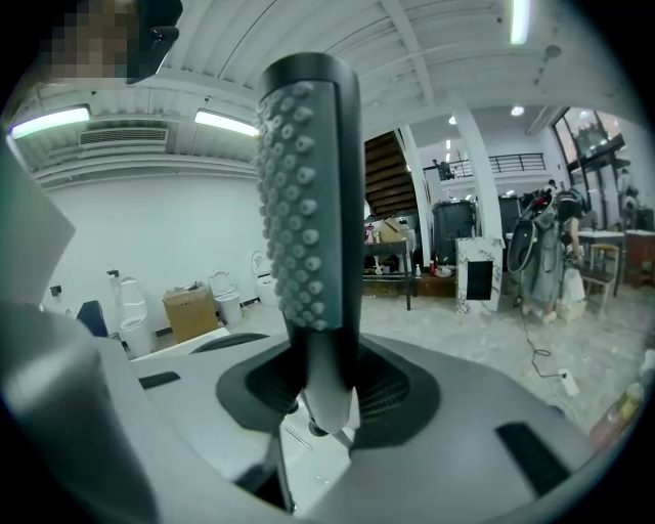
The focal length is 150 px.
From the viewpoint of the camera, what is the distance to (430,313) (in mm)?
1496

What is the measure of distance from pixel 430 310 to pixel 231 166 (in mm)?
3565

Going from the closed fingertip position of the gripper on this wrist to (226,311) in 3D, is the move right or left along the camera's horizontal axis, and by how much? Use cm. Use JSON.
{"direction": "left", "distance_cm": 146.2}

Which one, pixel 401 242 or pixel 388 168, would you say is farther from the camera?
pixel 388 168

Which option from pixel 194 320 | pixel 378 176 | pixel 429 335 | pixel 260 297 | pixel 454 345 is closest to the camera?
pixel 454 345

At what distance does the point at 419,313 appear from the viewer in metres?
1.566

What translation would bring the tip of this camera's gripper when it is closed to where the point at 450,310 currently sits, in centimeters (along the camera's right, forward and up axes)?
(137.2, 133.0, -53.3)

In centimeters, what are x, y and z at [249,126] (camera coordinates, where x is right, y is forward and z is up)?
(-96.4, 136.8, 158.0)

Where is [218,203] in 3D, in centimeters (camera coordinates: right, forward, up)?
(-194.8, 225.7, 97.5)

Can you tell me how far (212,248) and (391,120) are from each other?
342.9 centimetres

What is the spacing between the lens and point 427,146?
5286mm

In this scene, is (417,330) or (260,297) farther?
(260,297)

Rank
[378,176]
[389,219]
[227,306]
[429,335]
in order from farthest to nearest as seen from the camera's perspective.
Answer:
[378,176]
[389,219]
[227,306]
[429,335]

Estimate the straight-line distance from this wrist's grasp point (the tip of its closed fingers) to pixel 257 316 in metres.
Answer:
2.466

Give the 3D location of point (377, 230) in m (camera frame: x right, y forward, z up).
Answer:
(0.697, 2.215, 0.420)

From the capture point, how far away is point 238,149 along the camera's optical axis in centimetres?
214.4

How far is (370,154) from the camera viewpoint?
8.599 feet

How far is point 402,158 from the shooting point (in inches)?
96.99

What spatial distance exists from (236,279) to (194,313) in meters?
1.161

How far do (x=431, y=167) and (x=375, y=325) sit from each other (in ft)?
24.861

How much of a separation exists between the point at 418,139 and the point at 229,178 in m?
6.721

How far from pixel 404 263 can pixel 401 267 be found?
753 mm

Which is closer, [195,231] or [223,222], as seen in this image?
[195,231]

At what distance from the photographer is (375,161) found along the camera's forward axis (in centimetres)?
276.3

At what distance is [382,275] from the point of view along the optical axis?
2130mm

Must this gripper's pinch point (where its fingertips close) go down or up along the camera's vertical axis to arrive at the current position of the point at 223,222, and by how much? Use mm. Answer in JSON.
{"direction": "up", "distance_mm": 689}

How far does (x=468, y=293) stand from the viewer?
49.48 inches
